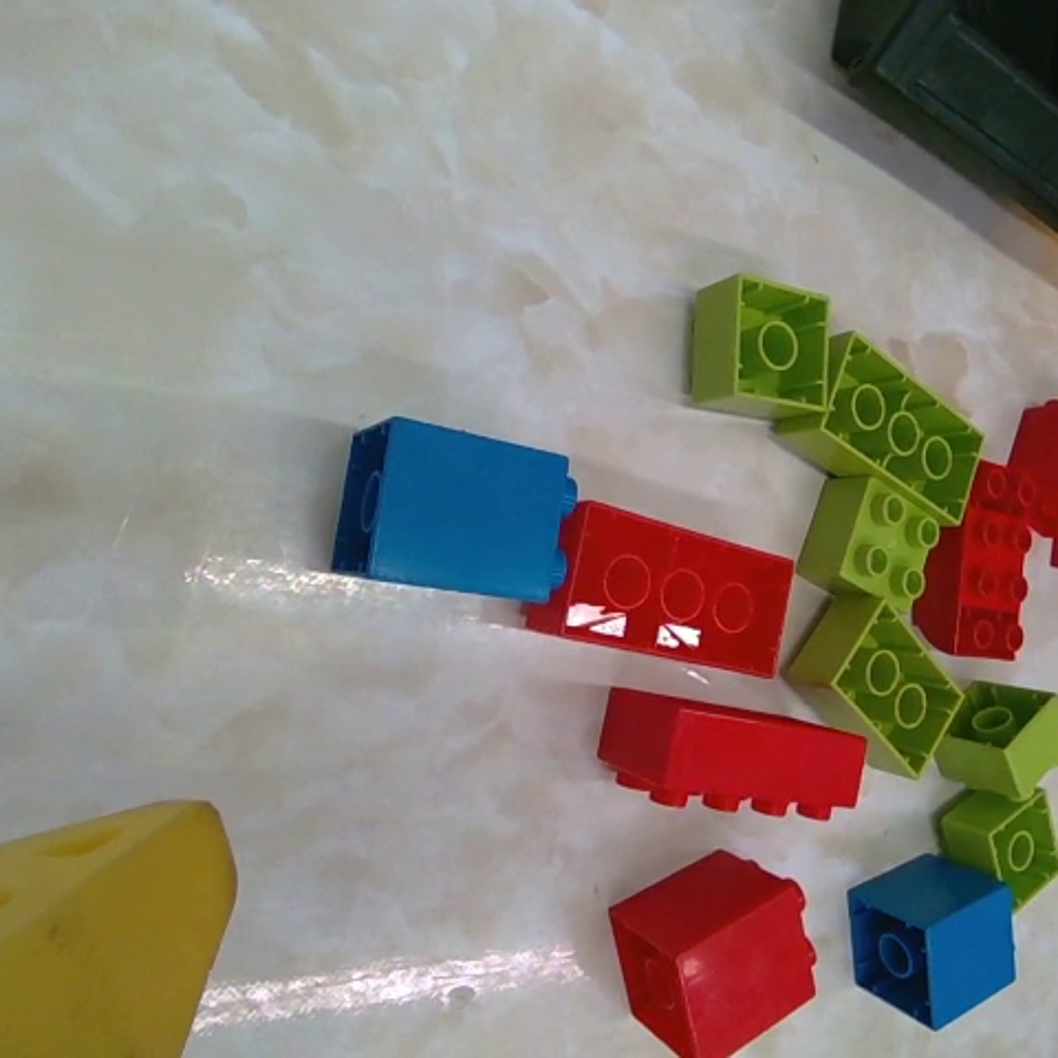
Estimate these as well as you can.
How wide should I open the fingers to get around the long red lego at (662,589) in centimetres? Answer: 3.1
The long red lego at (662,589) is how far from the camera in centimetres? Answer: 20.9
